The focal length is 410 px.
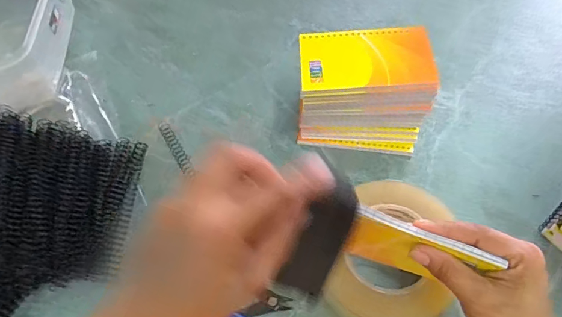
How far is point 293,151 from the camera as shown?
47.2 centimetres

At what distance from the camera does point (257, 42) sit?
1.874 ft

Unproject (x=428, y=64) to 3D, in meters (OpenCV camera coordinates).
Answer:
(0.145, -0.091, 0.393)

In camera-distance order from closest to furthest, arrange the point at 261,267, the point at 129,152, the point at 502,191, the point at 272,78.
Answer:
1. the point at 261,267
2. the point at 502,191
3. the point at 129,152
4. the point at 272,78

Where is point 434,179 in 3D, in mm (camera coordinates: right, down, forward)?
(169, 23, 434)

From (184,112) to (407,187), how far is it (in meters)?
0.279

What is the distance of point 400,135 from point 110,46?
41.5cm

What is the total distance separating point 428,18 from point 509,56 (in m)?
0.127

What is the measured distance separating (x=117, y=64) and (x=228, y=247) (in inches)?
17.26

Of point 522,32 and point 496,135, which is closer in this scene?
point 496,135

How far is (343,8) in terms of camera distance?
23.64 inches

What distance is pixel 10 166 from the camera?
0.402 meters

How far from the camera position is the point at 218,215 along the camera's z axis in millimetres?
215

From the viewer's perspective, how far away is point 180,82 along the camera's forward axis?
0.541m

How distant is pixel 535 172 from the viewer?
42.1cm

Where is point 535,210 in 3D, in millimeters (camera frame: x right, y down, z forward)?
(263, 53, 396)

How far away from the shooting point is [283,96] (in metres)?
0.517

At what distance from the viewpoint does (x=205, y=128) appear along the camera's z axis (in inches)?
19.22

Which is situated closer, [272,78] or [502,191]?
[502,191]

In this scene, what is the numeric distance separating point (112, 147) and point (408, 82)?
1.072 ft

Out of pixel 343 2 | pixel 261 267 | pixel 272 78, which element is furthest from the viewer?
pixel 343 2

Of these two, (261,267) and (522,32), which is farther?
(522,32)

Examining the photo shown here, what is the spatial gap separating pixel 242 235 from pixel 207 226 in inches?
0.79
